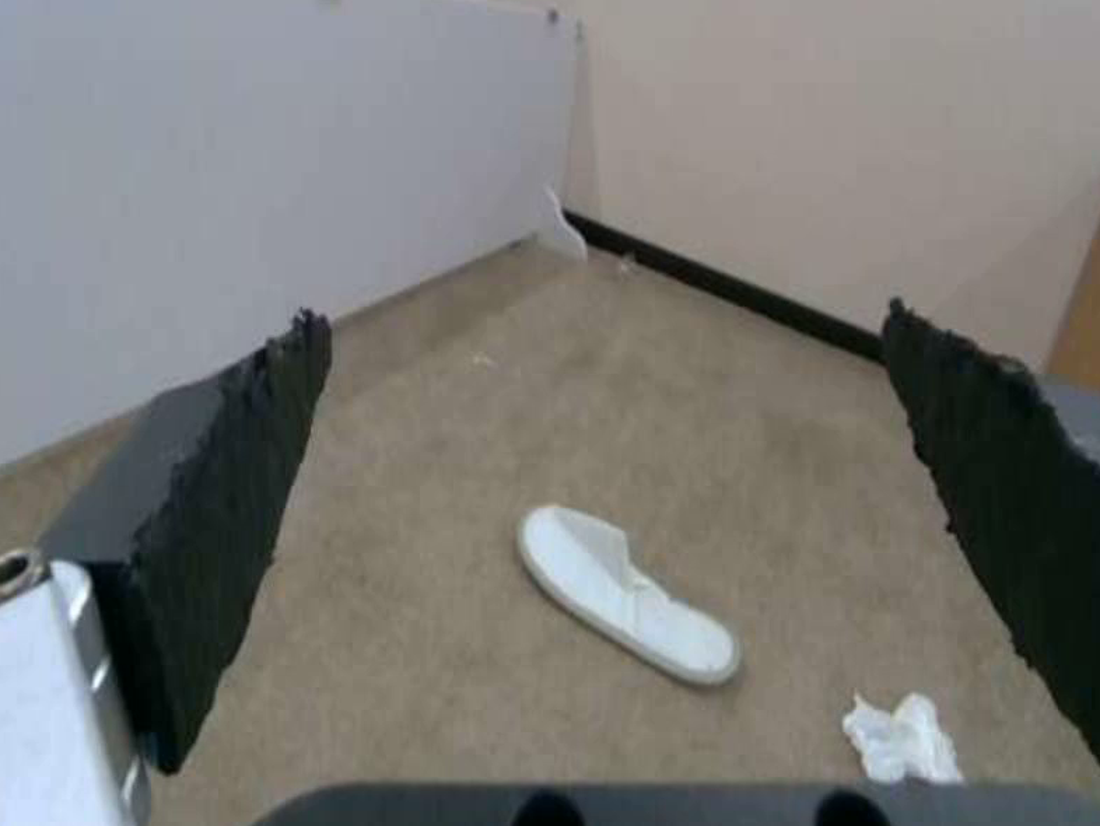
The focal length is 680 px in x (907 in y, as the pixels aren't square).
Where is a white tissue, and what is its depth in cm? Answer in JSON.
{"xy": [900, 738], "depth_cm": 66.0}
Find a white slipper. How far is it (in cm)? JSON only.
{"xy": [626, 592], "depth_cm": 73.2}
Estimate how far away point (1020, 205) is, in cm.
134.7
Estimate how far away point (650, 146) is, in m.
1.651
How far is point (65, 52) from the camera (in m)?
0.658
